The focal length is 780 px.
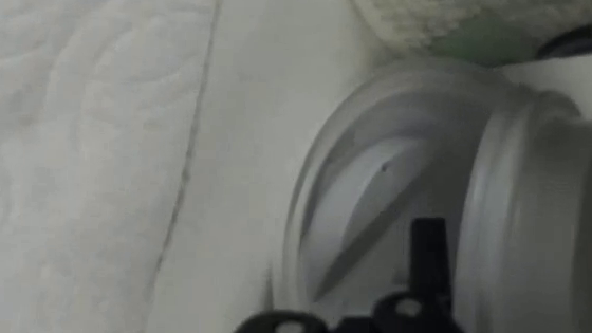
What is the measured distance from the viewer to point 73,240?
0.136 meters

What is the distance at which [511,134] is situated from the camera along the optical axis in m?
0.164

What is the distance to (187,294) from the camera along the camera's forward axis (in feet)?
0.476

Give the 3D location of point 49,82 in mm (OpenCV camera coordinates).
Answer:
(-40, -14, 136)

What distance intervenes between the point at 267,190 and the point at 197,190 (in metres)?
0.015

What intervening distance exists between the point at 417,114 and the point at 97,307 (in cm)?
8.1

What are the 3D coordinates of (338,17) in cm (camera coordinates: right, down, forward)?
(1.0, -3.2, 16.9)

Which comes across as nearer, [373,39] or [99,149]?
[99,149]

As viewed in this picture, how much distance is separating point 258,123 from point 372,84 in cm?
3.0

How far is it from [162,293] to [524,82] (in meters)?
0.111

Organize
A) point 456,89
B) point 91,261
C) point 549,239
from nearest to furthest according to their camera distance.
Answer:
1. point 91,261
2. point 549,239
3. point 456,89

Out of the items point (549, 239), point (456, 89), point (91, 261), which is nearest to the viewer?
point (91, 261)

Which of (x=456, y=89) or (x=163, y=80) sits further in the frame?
(x=456, y=89)

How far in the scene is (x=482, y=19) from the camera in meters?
0.145

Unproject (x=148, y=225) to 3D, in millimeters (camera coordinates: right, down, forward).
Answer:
(-25, 10, 142)

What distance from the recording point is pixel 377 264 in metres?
0.169

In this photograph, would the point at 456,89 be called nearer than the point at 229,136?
No

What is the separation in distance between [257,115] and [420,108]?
0.042 meters

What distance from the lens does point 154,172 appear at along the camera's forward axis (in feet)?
0.472

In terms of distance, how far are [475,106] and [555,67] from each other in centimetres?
4.0

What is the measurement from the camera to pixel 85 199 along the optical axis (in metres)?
0.137

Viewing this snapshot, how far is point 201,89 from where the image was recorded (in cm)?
15.0

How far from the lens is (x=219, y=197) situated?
150 millimetres
